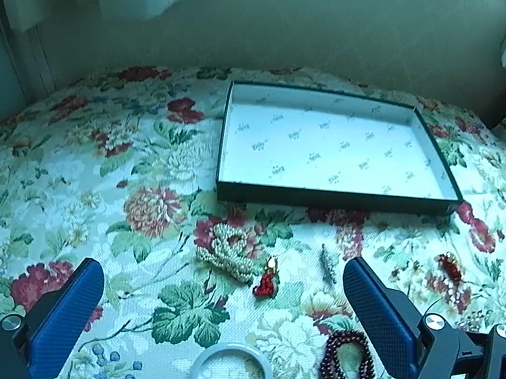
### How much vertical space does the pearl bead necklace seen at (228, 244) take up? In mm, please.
16

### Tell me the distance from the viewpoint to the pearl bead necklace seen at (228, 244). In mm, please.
293

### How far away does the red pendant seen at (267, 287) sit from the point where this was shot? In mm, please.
257

